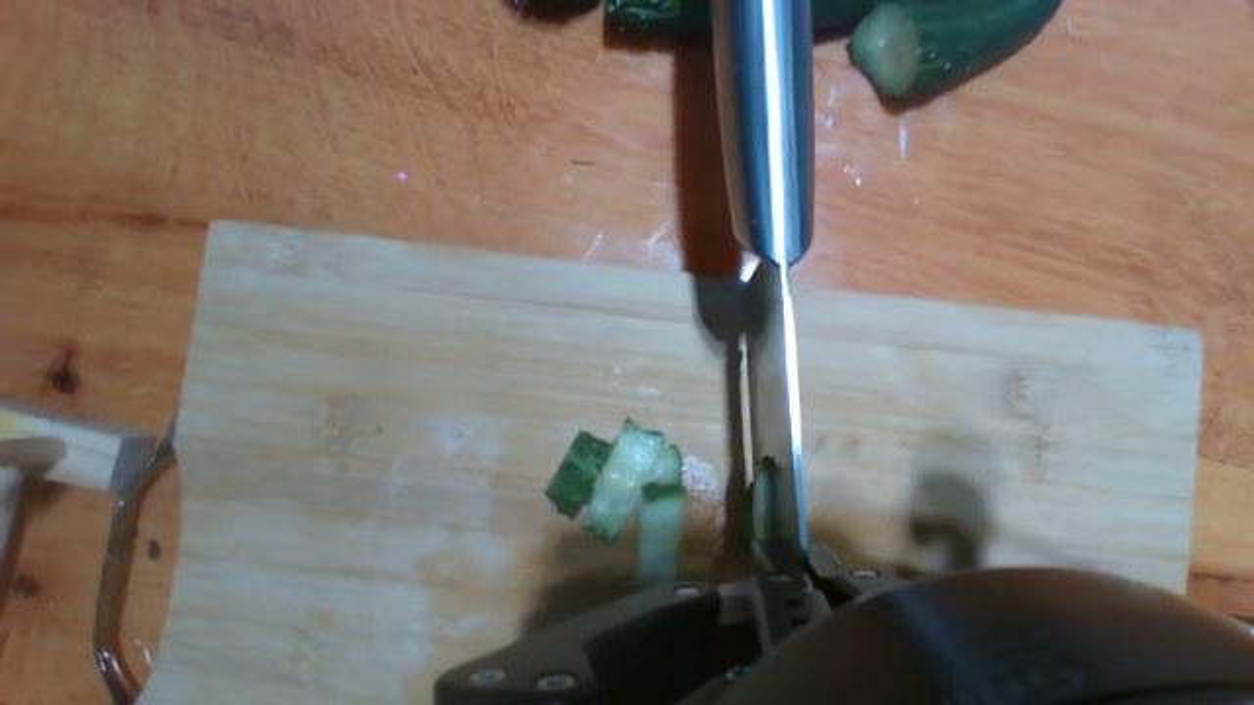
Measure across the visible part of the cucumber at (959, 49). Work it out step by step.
Physical size ≈ 5.5 cm
Endpoints: (853, 49), (1017, 49)
Size in pixels = 1017 − 853 = 164 px
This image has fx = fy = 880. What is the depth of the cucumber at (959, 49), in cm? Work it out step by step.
Depth = focal length × physical size ÷ size in pixels = 880 × 5.5 ÷ 164 = 29.5 cm
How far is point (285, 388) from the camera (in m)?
0.296
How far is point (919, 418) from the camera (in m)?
0.290
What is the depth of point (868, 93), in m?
0.316
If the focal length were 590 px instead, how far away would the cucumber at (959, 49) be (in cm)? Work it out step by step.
Depth = focal length × physical size ÷ size in pixels = 590 × 5.5 ÷ 164 = 19.8 cm
